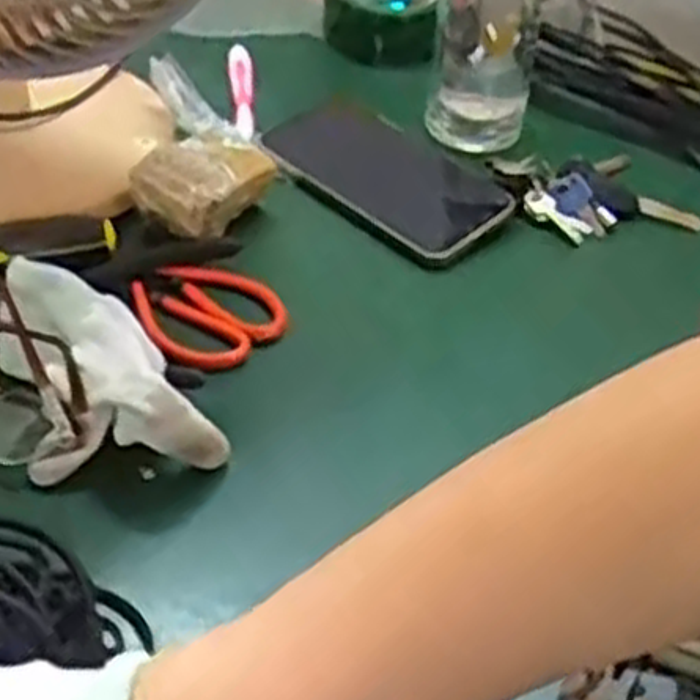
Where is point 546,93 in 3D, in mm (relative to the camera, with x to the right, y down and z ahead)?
(142, -185, 820)

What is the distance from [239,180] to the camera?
658 millimetres

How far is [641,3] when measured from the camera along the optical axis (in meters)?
1.024

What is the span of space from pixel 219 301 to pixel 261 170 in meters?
0.096

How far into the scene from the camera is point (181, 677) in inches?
12.98

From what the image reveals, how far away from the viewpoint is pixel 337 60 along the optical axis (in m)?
0.841

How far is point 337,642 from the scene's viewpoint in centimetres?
32.6

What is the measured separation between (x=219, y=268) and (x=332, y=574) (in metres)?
0.334

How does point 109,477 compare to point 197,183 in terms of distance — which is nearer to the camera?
point 109,477

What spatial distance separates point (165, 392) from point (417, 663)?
21.0 cm

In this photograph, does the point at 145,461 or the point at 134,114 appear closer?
the point at 145,461

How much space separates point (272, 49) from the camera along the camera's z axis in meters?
0.840

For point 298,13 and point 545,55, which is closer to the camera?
point 545,55

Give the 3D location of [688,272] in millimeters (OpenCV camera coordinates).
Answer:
(210, -48, 708)

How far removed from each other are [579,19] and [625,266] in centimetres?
24.9

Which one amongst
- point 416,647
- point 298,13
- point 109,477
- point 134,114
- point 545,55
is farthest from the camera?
point 298,13

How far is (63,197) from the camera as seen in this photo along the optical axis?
66.5 centimetres

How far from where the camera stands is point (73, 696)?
0.337 metres

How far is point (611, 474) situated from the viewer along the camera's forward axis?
0.307 m

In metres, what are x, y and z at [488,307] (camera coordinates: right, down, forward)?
(0.079, -0.024, 0.655)

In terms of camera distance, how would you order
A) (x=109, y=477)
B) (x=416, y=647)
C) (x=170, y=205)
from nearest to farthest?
(x=416, y=647) → (x=109, y=477) → (x=170, y=205)

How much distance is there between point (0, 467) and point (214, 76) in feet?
1.257

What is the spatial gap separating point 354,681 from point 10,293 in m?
0.322
